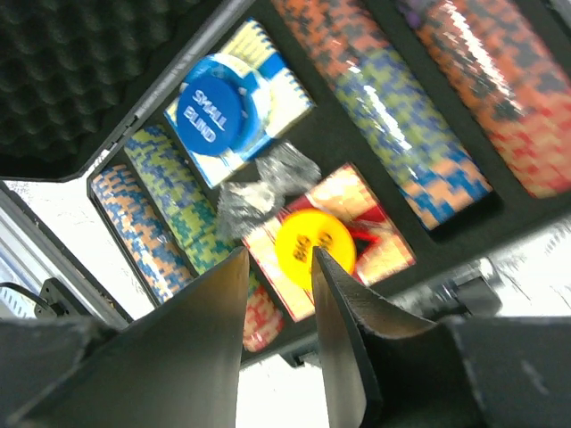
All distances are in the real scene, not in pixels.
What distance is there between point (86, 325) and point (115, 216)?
0.27 metres

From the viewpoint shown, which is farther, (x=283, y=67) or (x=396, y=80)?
(x=283, y=67)

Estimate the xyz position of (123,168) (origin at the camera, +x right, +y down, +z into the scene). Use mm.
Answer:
(-129, -38, 279)

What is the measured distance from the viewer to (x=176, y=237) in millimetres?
257

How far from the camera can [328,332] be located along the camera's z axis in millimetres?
104

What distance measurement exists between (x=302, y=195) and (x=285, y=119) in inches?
1.87

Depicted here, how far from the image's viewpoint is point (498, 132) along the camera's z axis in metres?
0.17

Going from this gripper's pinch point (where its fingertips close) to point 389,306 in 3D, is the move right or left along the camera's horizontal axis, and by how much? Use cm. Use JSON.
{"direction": "right", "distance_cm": 2.7}

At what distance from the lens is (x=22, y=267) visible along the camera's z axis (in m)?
0.45

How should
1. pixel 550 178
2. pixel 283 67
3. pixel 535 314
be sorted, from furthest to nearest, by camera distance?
pixel 535 314 → pixel 283 67 → pixel 550 178

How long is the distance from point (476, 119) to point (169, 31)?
19.5 centimetres

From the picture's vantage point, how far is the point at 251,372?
338 mm

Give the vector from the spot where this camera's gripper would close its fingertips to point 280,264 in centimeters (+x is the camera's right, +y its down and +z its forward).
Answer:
(0.0, 1.2, 6.5)

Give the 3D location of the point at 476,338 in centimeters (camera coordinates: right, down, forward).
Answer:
(2.0, 1.3, 3.5)

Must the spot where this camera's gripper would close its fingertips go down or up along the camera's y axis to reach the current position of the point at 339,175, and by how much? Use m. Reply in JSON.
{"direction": "up", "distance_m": 0.041}

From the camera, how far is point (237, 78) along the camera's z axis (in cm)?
21.3

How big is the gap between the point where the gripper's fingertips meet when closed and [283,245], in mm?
61

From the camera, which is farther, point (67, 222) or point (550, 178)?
point (67, 222)

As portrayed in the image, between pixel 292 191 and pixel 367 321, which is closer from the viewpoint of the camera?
pixel 367 321

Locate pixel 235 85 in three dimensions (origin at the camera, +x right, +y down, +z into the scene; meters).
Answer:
(-0.029, -0.080, 0.213)

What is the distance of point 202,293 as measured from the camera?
86 millimetres

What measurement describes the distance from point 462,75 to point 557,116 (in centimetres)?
4.4

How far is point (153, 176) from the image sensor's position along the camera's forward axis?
9.84 inches

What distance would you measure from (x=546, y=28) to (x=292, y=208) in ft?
0.50

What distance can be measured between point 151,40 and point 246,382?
0.31 metres

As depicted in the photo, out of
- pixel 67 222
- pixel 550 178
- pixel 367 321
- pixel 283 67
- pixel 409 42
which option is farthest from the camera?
pixel 67 222

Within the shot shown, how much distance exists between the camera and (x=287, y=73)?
20.5cm
